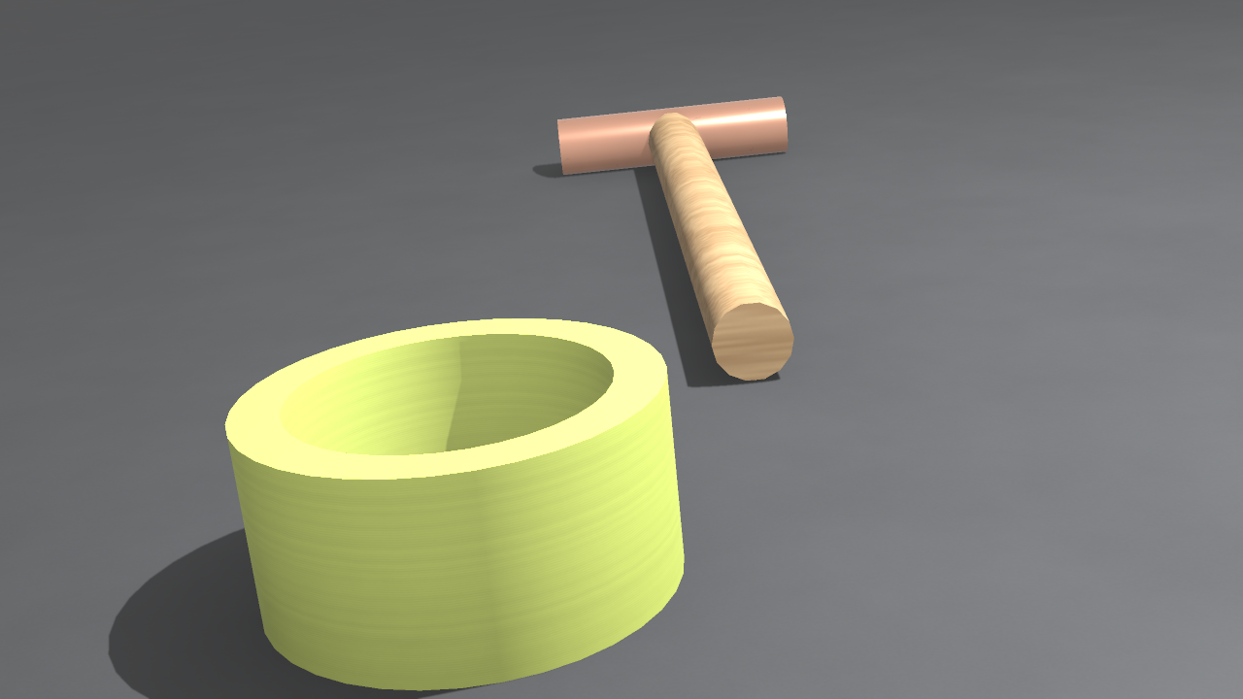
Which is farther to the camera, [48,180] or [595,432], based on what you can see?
[48,180]

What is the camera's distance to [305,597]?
0.334 metres

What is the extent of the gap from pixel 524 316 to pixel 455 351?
0.169 metres

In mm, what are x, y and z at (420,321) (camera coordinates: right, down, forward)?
(-72, -10, 573)

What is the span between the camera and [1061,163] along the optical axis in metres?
0.704

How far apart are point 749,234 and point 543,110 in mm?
339

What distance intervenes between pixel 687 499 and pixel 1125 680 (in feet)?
0.427

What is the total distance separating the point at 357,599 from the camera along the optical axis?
0.326m

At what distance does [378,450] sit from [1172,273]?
29.3cm

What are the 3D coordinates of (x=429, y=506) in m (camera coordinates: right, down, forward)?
(-0.038, 0.031, 0.316)

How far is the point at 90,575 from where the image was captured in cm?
39.8

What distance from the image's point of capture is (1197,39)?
96.6 cm

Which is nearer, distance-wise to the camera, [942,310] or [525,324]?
[525,324]

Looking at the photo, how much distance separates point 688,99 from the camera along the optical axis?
0.939 metres

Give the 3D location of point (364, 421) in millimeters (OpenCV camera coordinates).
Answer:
(-64, 18, 393)

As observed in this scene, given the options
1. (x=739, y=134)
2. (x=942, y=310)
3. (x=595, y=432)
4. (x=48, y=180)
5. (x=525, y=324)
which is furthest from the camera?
(x=48, y=180)

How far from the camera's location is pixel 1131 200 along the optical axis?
2.086ft

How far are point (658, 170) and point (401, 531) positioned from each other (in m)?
0.402

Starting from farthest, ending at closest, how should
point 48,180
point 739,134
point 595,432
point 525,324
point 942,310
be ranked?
1. point 48,180
2. point 739,134
3. point 942,310
4. point 525,324
5. point 595,432

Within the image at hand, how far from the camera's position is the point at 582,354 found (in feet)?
1.257

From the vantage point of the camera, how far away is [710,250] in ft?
1.759

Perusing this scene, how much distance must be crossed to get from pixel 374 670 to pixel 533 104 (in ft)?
2.226

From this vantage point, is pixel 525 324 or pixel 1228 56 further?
pixel 1228 56
